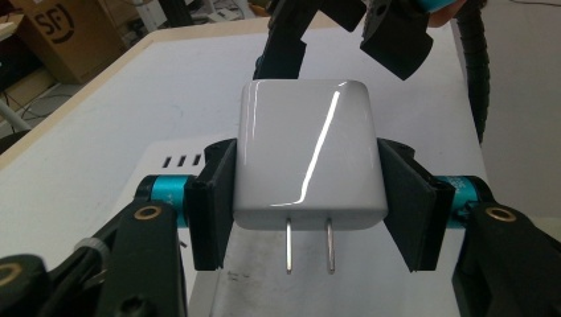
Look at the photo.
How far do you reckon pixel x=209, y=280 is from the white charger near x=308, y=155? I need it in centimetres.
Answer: Estimated: 14 centimetres.
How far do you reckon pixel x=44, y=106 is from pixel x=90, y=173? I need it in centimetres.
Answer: Estimated: 232 centimetres.
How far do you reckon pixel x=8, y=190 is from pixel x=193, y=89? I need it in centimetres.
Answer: Estimated: 23 centimetres.
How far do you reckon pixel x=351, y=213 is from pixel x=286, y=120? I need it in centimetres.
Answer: Estimated: 3 centimetres.
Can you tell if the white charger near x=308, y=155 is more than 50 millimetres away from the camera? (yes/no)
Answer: Yes.
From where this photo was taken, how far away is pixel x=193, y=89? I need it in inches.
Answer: About 15 inches from the camera.
